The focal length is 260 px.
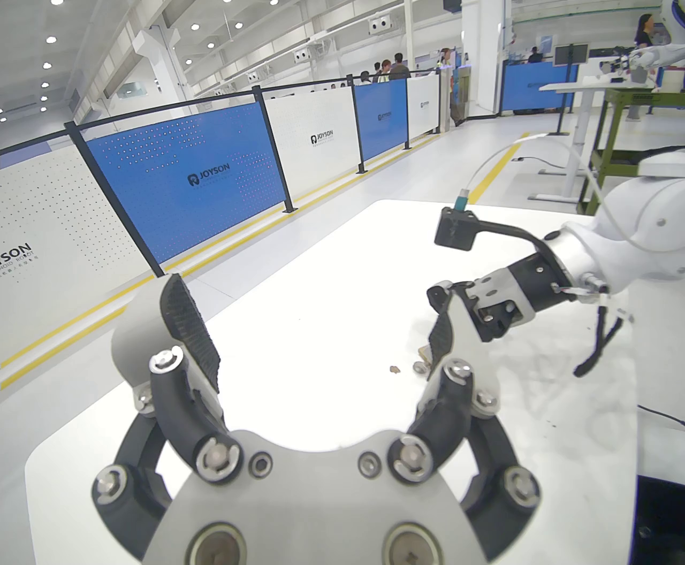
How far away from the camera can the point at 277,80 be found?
5.16m

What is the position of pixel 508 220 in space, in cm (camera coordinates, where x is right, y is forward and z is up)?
(42.9, 58.0, 15.2)

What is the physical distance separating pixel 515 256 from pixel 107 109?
6.80 metres

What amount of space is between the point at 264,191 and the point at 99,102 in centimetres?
497.7

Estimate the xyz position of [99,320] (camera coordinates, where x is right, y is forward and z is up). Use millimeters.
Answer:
(-1554, 1697, -242)

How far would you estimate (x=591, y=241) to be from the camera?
208mm

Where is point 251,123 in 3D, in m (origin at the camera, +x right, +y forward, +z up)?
(-0.632, 2.179, 1.407)

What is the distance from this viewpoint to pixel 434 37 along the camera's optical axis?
448.9cm

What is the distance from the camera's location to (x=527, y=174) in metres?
2.47

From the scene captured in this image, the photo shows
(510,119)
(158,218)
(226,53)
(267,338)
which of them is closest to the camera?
(267,338)

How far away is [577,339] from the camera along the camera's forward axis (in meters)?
0.31

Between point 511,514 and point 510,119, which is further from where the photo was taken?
point 510,119

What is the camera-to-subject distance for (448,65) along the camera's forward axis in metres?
4.20

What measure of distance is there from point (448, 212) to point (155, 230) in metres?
2.17

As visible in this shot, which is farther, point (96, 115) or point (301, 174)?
point (96, 115)

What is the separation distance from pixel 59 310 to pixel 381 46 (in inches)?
258.33

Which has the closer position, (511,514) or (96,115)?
(511,514)

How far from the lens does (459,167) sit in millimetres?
2979

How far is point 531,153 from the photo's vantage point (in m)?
2.92

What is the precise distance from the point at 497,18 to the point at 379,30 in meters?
2.14

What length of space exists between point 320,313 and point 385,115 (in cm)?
397.6

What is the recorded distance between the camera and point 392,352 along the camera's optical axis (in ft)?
1.17

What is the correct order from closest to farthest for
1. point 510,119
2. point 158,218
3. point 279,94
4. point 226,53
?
point 158,218
point 279,94
point 510,119
point 226,53
